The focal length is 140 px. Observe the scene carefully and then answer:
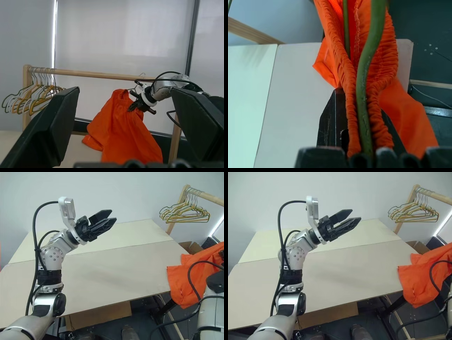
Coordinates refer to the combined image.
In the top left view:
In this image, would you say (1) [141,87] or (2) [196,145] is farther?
(1) [141,87]

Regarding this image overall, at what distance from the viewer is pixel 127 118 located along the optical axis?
1.935 ft

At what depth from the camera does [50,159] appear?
72 mm

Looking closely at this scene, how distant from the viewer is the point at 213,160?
6.5 cm

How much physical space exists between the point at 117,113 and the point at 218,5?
1.086 metres

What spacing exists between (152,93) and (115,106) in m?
0.229

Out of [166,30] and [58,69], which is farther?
[166,30]

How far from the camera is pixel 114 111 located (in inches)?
25.40

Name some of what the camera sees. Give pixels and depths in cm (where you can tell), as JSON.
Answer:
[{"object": "spare hangers", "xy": [32, 99]}, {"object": "wooden rail", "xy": [95, 74], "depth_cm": 74.4}]

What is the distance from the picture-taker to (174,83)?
1.357ft

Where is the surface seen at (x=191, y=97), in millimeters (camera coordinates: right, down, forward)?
(47, 8, 81)

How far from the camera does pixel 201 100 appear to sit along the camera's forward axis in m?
0.076

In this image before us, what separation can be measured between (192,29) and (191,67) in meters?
0.285

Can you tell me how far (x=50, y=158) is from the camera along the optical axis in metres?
0.072

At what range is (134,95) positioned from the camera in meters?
0.553

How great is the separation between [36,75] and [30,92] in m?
0.099

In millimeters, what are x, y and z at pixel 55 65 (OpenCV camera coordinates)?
(-494, -164, 1211)

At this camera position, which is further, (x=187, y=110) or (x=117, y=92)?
(x=117, y=92)
